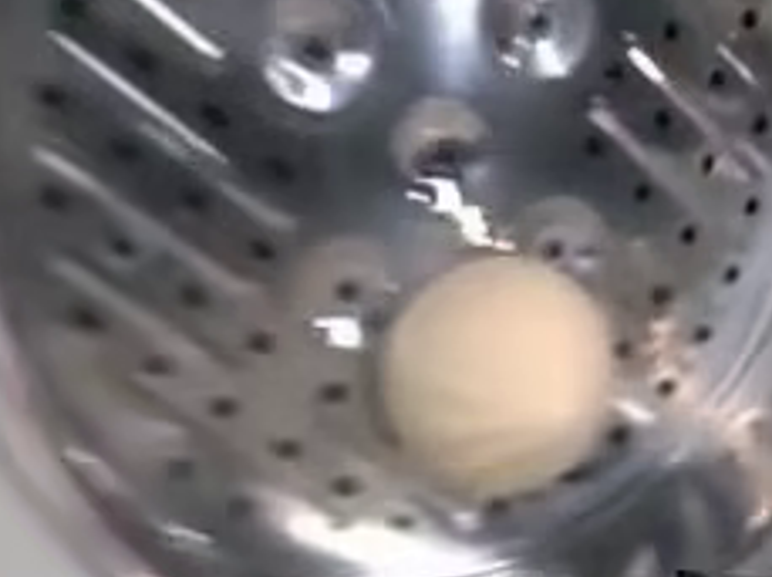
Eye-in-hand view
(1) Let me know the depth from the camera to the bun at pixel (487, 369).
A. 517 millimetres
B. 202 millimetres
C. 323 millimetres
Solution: C
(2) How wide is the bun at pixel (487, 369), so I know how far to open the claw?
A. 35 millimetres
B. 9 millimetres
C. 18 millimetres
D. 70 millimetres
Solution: D
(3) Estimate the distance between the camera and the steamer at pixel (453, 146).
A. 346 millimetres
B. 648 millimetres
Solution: A
